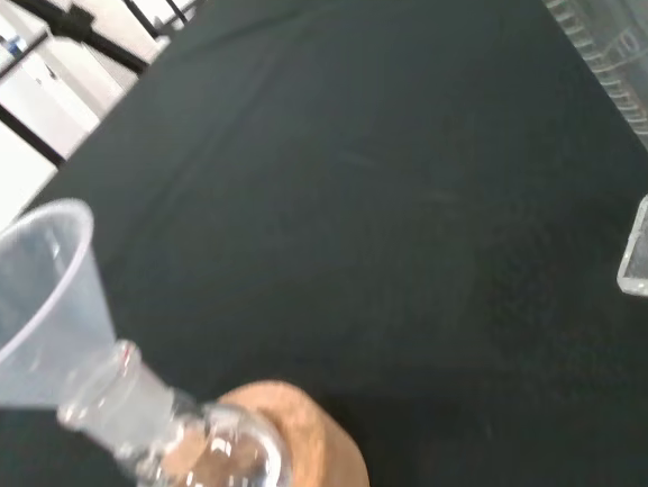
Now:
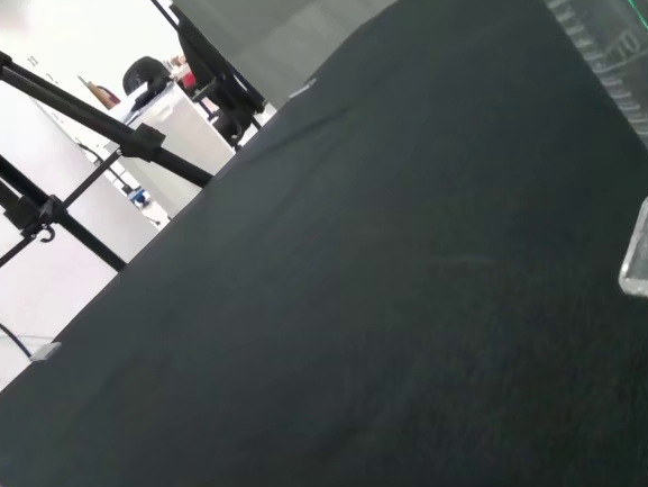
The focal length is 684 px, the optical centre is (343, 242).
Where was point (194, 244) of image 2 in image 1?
[149, 139]
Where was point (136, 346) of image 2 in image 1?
[115, 238]
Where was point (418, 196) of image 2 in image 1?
[381, 125]
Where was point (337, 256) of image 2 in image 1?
[312, 173]
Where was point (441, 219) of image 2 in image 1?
[406, 151]
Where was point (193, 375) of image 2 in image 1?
[189, 269]
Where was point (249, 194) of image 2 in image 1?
[199, 92]
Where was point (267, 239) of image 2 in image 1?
[233, 145]
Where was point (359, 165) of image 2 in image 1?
[318, 82]
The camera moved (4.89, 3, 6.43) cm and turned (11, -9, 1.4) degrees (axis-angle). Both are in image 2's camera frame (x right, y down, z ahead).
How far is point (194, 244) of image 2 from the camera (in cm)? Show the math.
Match in image 1: (149, 139)
Lens distortion: small
Without the rotation = (149, 139) rotated by (-11, 9, -1.4) degrees = (262, 276)
Shift in x = 262 - 194 = 68 px
Pixels from centre = 262 - 343 = -81 px
Depth = (focal length * move right - pixels from centre * move ahead) / shift = (684 * 4.89 - (-81) * 6.43) / 68 = (3344.76 - (-520.83)) / 68 = 3865.59 / 68 = 56.8 cm
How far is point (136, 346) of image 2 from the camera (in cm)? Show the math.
Match in image 1: (115, 238)
Lens distortion: small
Without the rotation = (115, 238) rotated by (-11, 9, -1.4) degrees = (228, 373)
Shift in x = 228 - 136 = 92 px
Pixels from centre = 228 - 343 = -115 px
Depth = (focal length * move right - pixels from centre * move ahead) / shift = (684 * 4.89 - (-115) * 6.43) / 92 = (3344.76 - (-739.45)) / 92 = 4084.21 / 92 = 44.4 cm
